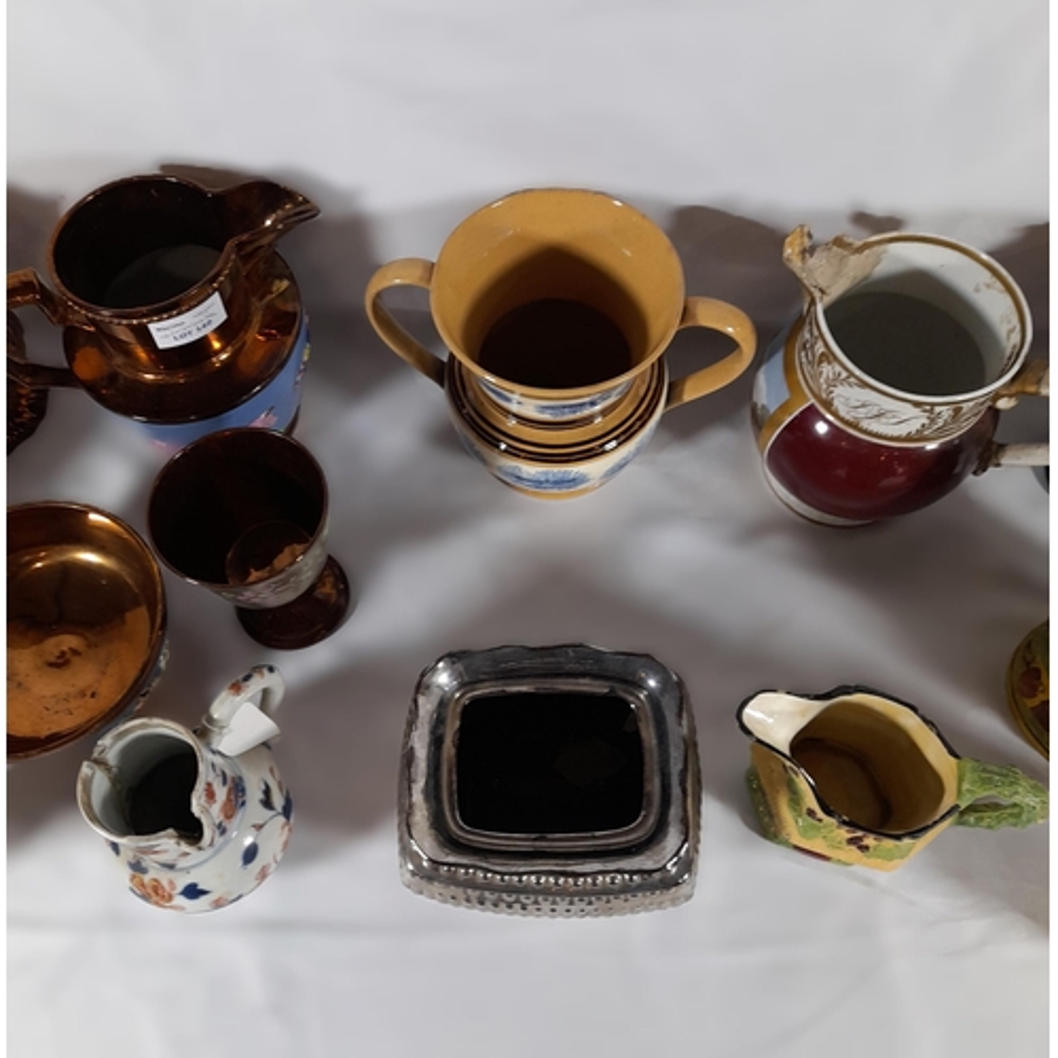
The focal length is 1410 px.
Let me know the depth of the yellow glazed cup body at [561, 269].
It's 71.7 cm away.
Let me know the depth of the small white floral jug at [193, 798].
It's 61.9 cm away.
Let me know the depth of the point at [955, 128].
It's 68.1 cm away.
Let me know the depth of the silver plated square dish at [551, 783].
It's 65.5 cm away.
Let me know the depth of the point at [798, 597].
It's 76.0 cm away.
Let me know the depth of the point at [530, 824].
It's 64.9 cm away.
